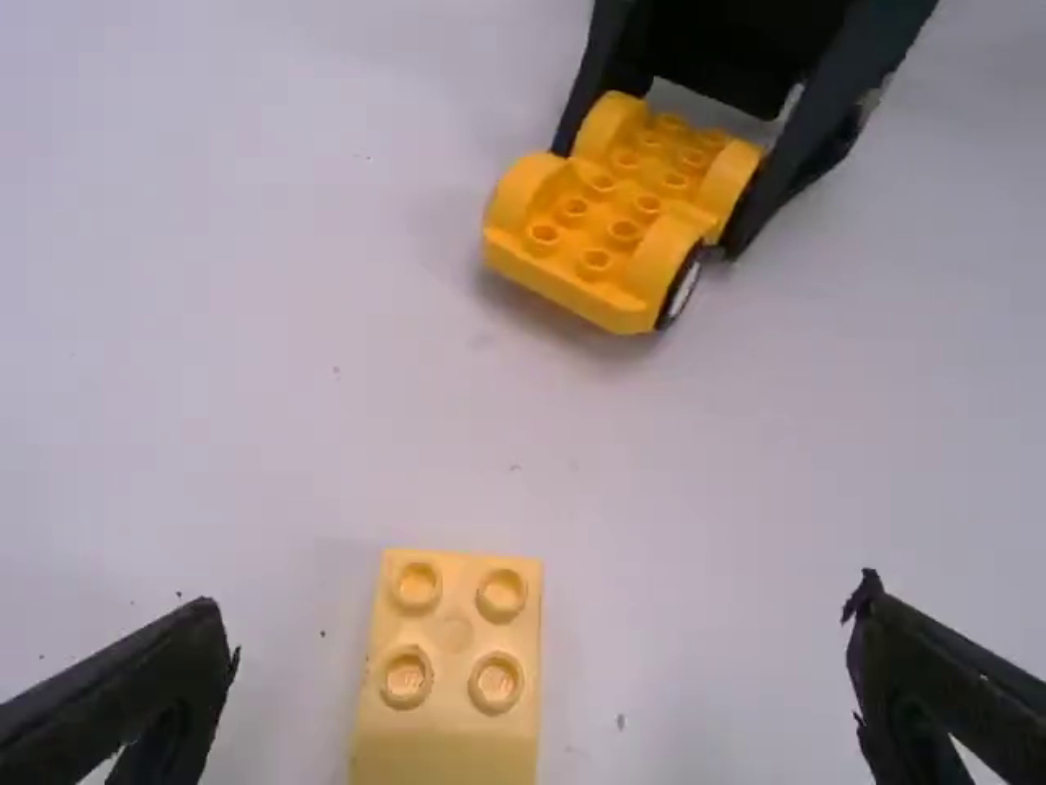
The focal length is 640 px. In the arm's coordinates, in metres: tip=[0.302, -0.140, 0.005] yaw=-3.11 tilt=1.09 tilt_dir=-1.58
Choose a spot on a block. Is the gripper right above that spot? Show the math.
Block: pixel (445, 758)
Where the gripper would land: (529, 672)
Offset right in the picture ≈ -0.014 m
Offset up in the picture ≈ -0.014 m
Picture right, in the arm's axes = (cos(yaw), sin(yaw)) = (cos(-3.11), sin(-3.11)) = (-1.000, -0.032)
Picture up, in the arm's axes = (-sin(yaw), cos(yaw)) = (0.032, -1.000)
Move = offset right · picture right + offset up · picture up = -0.014 · (-1.000, -0.032) + (-0.014) · (0.032, -1.000) = (0.014, 0.014) m
New position = tip + move = (0.302, -0.140) + (0.014, 0.014) = (0.316, -0.126) m
Length of the move = √(0.014² + 0.014²) = 0.01980 m
Lined up (within 0.02 m)? 0.01980 < 0.02, so yes
